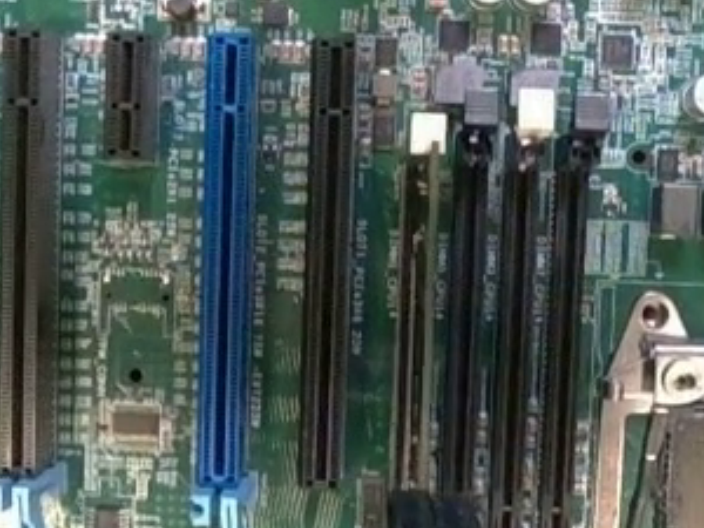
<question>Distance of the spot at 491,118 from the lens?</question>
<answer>16.8 centimeters.</answer>
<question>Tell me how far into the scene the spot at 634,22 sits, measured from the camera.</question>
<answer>18.6 centimeters.</answer>
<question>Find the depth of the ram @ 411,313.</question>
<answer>18.8 centimeters.</answer>
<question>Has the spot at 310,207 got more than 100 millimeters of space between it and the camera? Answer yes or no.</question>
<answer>Yes.</answer>
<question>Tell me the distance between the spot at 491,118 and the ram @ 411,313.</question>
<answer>4.4 centimeters.</answer>
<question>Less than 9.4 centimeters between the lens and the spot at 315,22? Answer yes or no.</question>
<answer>No.</answer>
